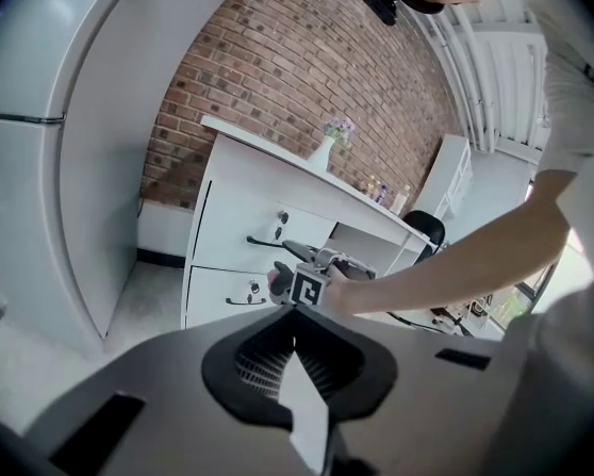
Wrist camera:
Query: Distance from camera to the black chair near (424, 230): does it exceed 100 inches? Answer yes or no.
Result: No
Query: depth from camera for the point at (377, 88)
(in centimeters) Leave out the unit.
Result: 75.1
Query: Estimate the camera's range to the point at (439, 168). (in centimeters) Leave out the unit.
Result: 127.0
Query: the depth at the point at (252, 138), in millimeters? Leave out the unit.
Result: 194
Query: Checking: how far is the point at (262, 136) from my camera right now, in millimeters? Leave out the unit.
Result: 690
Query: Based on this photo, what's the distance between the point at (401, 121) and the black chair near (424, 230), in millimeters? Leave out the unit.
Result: 993
